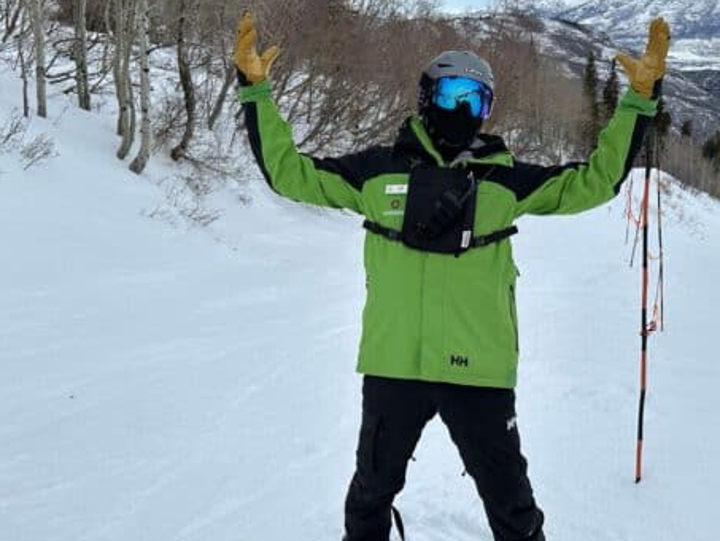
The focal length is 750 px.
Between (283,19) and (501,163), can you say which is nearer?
(501,163)

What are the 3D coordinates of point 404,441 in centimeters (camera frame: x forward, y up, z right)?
(297, -67, 18)

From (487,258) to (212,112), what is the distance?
21263mm

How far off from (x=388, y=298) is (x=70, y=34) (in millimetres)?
24203

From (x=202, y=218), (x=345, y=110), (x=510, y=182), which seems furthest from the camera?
(x=345, y=110)

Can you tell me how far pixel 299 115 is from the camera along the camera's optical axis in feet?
88.3

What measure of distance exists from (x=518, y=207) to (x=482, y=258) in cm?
25

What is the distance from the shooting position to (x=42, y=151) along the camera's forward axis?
13.4 metres

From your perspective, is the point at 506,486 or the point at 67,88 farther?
the point at 67,88

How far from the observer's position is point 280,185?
297cm

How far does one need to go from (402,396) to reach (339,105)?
25450 millimetres

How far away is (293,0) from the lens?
75.3 ft

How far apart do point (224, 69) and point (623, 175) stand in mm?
21183

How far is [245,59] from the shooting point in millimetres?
2968

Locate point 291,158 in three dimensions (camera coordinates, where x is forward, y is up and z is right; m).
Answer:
(2.97, 0.45, -0.27)

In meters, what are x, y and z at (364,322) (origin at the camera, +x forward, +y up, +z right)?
(3.01, -0.21, 0.02)

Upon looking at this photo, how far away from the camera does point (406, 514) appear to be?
4.03 meters

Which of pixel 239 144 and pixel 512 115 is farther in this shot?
pixel 512 115

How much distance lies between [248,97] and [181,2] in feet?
59.4

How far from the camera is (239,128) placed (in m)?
22.9

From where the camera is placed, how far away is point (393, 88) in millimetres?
29731

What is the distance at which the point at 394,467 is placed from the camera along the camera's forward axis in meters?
3.01

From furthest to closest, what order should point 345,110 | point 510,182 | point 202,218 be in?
point 345,110, point 202,218, point 510,182
